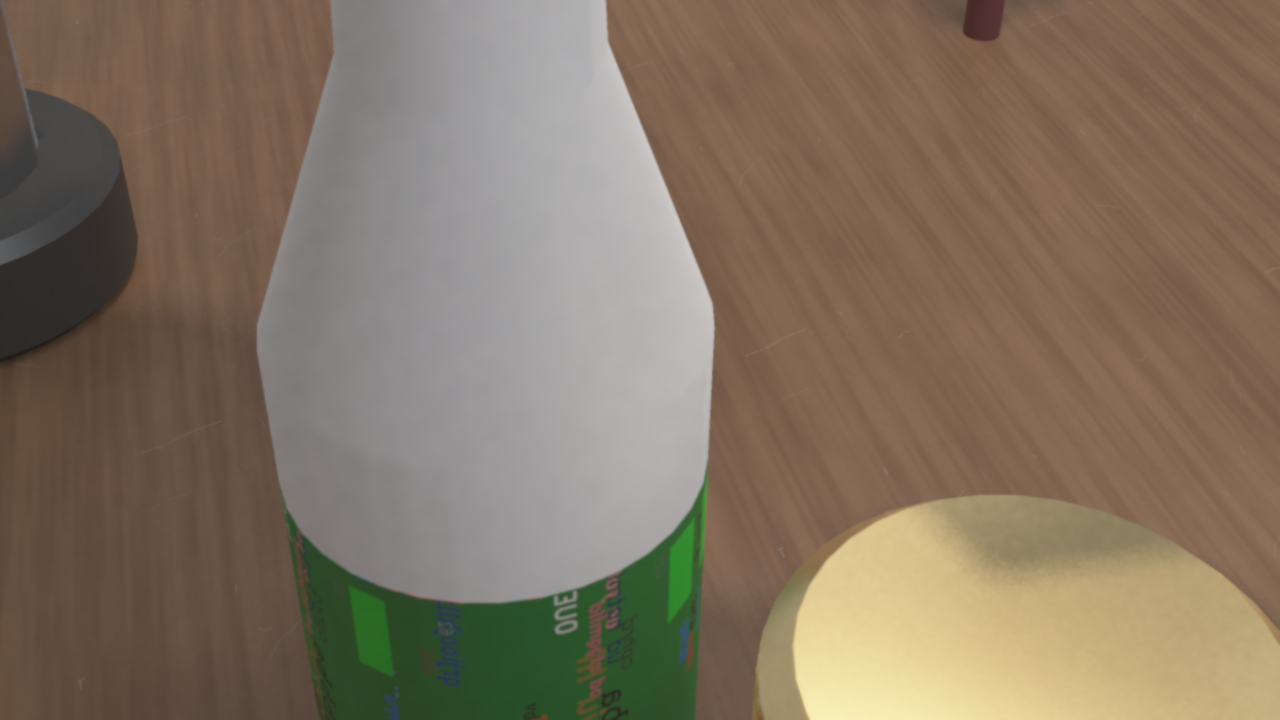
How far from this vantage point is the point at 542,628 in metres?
0.212

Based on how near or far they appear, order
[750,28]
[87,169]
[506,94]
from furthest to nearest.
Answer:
1. [750,28]
2. [87,169]
3. [506,94]

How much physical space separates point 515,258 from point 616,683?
0.069 metres

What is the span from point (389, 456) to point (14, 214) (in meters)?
0.264

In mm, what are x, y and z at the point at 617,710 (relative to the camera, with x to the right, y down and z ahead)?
(-3, 49, 229)

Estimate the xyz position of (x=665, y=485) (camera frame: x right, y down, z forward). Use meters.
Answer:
(0.003, 0.016, 0.211)

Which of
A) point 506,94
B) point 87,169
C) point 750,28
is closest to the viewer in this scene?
point 506,94

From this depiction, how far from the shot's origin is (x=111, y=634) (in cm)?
35.5

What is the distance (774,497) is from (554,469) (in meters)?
0.201

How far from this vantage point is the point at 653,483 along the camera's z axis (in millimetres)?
208

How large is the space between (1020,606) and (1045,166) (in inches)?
13.13

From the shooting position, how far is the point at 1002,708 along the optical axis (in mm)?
186

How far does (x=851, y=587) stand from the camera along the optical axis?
0.659 feet

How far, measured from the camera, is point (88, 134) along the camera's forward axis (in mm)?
451

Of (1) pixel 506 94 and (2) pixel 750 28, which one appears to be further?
(2) pixel 750 28

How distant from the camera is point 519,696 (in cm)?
21.9

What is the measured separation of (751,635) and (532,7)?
0.687 ft

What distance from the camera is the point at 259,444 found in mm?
404

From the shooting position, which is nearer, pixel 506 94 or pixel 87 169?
pixel 506 94

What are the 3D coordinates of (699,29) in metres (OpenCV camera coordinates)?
(0.021, -0.116, 0.579)

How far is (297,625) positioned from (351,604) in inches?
5.85

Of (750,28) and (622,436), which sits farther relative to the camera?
(750,28)

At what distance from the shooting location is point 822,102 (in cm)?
53.9
